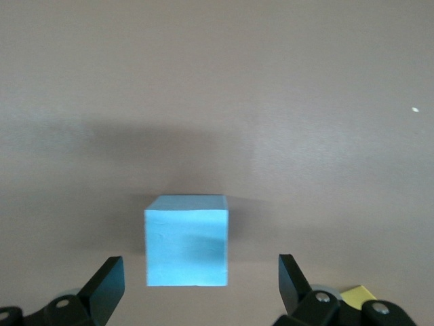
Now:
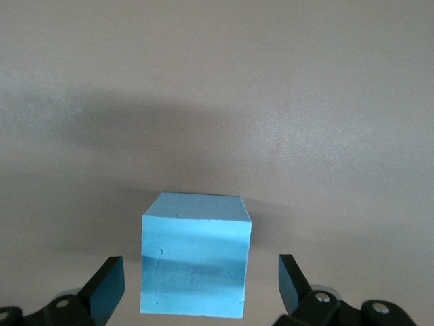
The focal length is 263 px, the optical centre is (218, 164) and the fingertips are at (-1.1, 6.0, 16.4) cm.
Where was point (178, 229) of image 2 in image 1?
[173, 218]
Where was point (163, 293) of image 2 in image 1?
[164, 269]
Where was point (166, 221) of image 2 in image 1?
[163, 213]
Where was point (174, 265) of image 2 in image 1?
[171, 246]
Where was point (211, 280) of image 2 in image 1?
[200, 257]
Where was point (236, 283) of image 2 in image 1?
[219, 258]
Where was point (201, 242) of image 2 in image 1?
[191, 228]
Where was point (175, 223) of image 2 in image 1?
[170, 214]
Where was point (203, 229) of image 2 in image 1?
[191, 218]
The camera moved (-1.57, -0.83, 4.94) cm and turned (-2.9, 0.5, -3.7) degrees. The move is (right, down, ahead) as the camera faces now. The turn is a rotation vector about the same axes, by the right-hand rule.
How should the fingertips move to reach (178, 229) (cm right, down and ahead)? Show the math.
Same point in image 1: (173, 218)
Lens distortion: small
Without the rotation = (173, 218) rotated by (2.9, -0.5, 3.7) degrees = (168, 201)
Disparity in y = 201 - 229 = -28 px
Pixels from centre = 201 - 164 = 37 px
Depth = (focal length * move down - pixels from centre * move ahead) / disparity = (263 * (-0.83) - 37 * 4.94) / (-28) = (-218.29 - 182.78) / (-28) = -401.07 / (-28) = 14.3 cm
Right of the camera = (x - centre x) * depth / focal length = (178 - 218) * 14.3 / 263 = -2.2 cm
Down from the camera = (y - centre y) * depth / focal length = (229 - 164) * 14.3 / 263 = 3.5 cm
From the fingertips = (right, down, depth) - fingertips = (-2.2, 3.5, 14.3) - (-1.1, 6.0, 16.4) = (-1.1, -2.5, -2.1) cm
Between the fingers? no
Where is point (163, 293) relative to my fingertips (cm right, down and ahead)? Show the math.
Same point in image 1: (164, 269)
Lens distortion: small
Without the rotation = (164, 269) rotated by (2.9, -0.5, 3.7) degrees = (156, 250)
Disparity in y = 250 - 293 = -43 px
Pixels from centre = 250 - 164 = 86 px
Depth = (focal length * move down - pixels from centre * move ahead) / disparity = (263 * (-0.83) - 86 * 4.94) / (-43) = (-218.29 - 424.84) / (-43) = -643.13 / (-43) = 15.0 cm
Right of the camera = (x - centre x) * depth / focal length = (163 - 218) * 15.0 / 263 = -3.1 cm
Down from the camera = (y - centre y) * depth / focal length = (293 - 164) * 15.0 / 263 = 7.4 cm
From the fingertips = (right, down, depth) - fingertips = (-3.1, 7.4, 15.0) - (-1.1, 6.0, 16.4) = (-2.0, 1.4, -1.4) cm
Between the fingers? maybe
